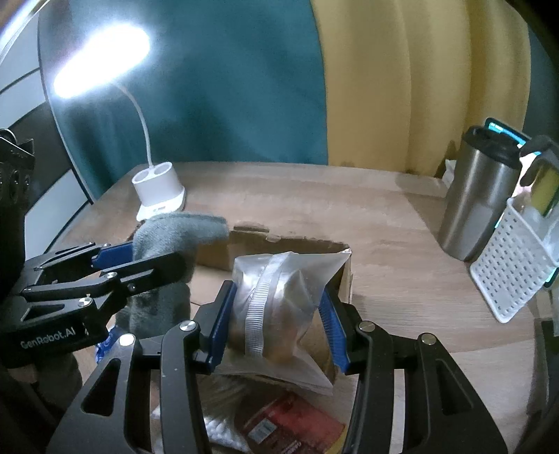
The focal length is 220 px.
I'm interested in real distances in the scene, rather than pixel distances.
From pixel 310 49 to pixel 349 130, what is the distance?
0.164m

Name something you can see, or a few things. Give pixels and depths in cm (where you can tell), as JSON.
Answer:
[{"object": "steel tumbler", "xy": [479, 199]}, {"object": "clear plastic bag", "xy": [280, 297]}, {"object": "sock", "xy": [175, 231], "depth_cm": 13.3}, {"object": "white perforated basket", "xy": [514, 265]}, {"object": "red packet", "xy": [290, 423]}]

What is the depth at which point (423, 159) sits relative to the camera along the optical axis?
0.343 m

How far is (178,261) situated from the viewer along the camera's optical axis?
0.410 ft

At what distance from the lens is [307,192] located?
0.364m

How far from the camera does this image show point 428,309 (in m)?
0.182

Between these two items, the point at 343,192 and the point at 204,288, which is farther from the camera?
the point at 343,192

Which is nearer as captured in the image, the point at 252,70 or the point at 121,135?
the point at 252,70

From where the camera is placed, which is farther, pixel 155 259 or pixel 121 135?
pixel 121 135

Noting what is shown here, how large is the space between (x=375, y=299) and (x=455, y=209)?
0.493 feet

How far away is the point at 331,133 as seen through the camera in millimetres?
368

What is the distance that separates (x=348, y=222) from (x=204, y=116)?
370mm

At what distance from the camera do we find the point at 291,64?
0.285 metres

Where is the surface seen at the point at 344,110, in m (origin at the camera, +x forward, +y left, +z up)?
(0.321, -0.119, 0.210)

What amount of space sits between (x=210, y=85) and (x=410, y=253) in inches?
17.88

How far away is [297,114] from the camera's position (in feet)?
1.187

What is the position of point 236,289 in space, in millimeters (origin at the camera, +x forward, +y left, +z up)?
(104, 20, -29)

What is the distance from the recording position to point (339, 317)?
0.082 m
